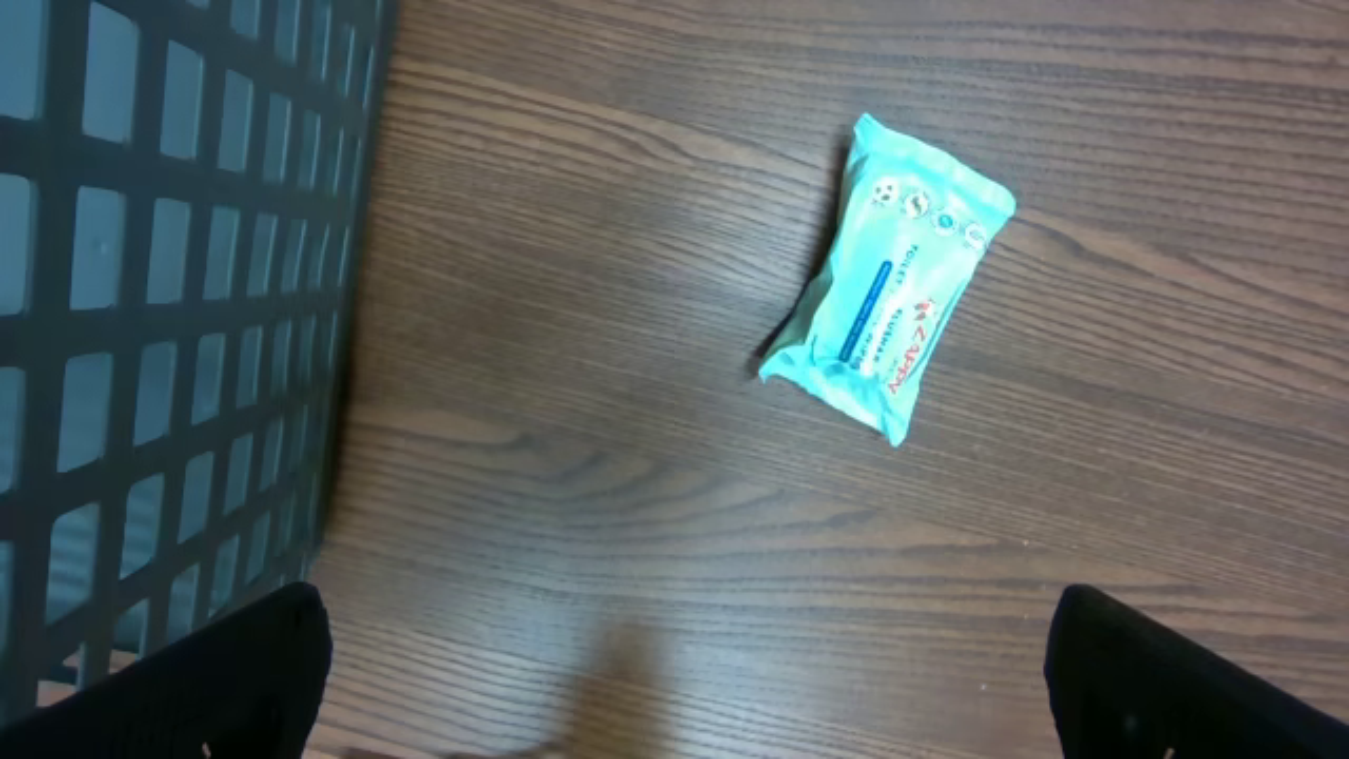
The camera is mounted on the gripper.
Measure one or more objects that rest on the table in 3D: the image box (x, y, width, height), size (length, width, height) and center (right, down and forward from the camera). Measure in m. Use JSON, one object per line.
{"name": "light blue plastic packet", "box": [759, 114, 257, 333], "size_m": [0.124, 0.077, 0.034], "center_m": [0.096, -0.046, 0.319]}

